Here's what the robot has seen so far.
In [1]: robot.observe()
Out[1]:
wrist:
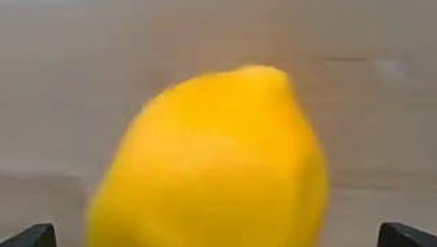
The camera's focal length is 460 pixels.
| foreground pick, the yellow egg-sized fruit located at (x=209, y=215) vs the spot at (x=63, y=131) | The yellow egg-sized fruit located at (x=209, y=215) |
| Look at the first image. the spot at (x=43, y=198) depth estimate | 14 centimetres |
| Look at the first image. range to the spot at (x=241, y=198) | 8 centimetres |
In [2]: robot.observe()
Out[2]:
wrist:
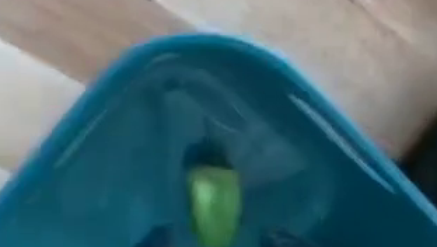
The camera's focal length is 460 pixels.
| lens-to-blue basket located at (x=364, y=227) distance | 20 centimetres |
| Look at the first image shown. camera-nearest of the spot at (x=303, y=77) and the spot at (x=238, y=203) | The spot at (x=238, y=203) |
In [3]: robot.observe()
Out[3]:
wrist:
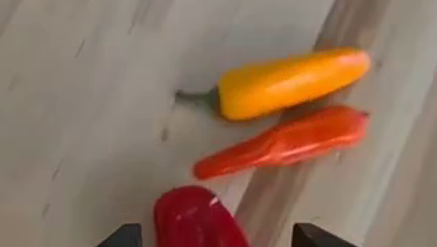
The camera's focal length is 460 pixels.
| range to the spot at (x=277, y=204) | 15 centimetres |
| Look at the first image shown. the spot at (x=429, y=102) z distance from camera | 11 centimetres |
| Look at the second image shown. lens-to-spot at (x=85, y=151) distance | 20 centimetres |
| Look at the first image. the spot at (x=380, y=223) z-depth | 12 centimetres |
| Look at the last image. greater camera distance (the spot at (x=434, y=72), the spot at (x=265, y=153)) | The spot at (x=434, y=72) |
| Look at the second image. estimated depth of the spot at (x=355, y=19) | 20 centimetres |
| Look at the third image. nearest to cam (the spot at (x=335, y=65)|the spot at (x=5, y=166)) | The spot at (x=5, y=166) |
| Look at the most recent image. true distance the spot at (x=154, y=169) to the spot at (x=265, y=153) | 3 centimetres |
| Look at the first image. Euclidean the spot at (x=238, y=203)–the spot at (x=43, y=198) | 9 centimetres |
